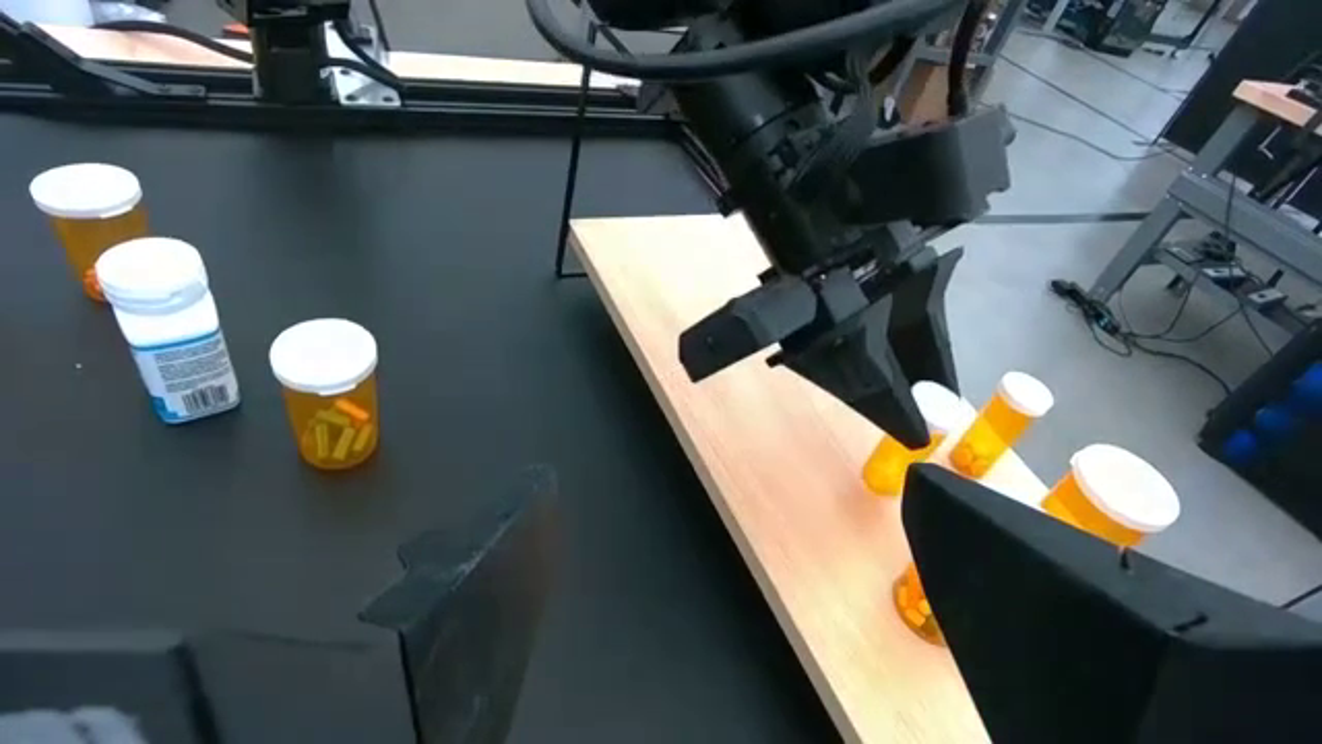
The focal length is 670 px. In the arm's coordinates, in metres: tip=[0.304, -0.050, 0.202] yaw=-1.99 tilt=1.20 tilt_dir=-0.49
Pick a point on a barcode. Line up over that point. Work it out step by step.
Barcode: pixel (203, 399)
Where the gripper would land: below the image
Error right in the image ≈ -0.212 m
Error up in the image ≈ 0.171 m
Image right, in the arm's axes = (cos(yaw), sin(yaw)) = (cos(-1.99), sin(-1.99)) = (-0.407, -0.913)
Image up, in the arm's axes = (-sin(yaw), cos(yaw)) = (0.913, -0.407)
Move = error right × image right + error up × image up = -0.212 × (-0.407, -0.913) + 0.171 × (0.913, -0.407) = (0.242, 0.124) m
Goal = tip + move = (0.304, -0.050) + (0.242, 0.124) = (0.546, 0.074) m
Length of the move = √(0.242² + 0.124²) = 0.272 m
Lined up before moving (within 0.02 m)? 0.272 ≥ 0.02, so no
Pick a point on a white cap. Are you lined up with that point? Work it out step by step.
White cap: pixel (323, 350)
Where the gripper would land: below the image
Error right in the image ≈ -0.145 m
Error up in the image ≈ 0.169 m
Image right, in the arm's axes = (cos(yaw), sin(yaw)) = (cos(-1.99), sin(-1.99)) = (-0.407, -0.913)
Image up, in the arm's axes = (-sin(yaw), cos(yaw)) = (0.913, -0.407)
Move = error right × image right + error up × image up = -0.145 × (-0.407, -0.913) + 0.169 × (0.913, -0.407) = (0.213, 0.064) m
Goal = tip + move = (0.304, -0.050) + (0.213, 0.064) = (0.517, 0.014) m
Length of the move = √(0.213² + 0.064²) = 0.222 m
Lined up (within 0.02 m)? 0.222 ≥ 0.02, so no
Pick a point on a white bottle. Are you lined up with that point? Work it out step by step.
White bottle: pixel (149, 269)
Where the gripper would land: below the image
Error right in the image ≈ -0.224 m
Error up in the image ≈ 0.184 m
Image right, in the arm's axes = (cos(yaw), sin(yaw)) = (cos(-1.99), sin(-1.99)) = (-0.407, -0.913)
Image up, in the arm's axes = (-sin(yaw), cos(yaw)) = (0.913, -0.407)
Move = error right × image right + error up × image up = -0.224 × (-0.407, -0.913) + 0.184 × (0.913, -0.407) = (0.259, 0.130) m
Goal = tip + move = (0.304, -0.050) + (0.259, 0.130) = (0.563, 0.080) m
Length of the move = √(0.259² + 0.130²) = 0.290 m
Lined up (within 0.02 m)? 0.290 ≥ 0.02, so no
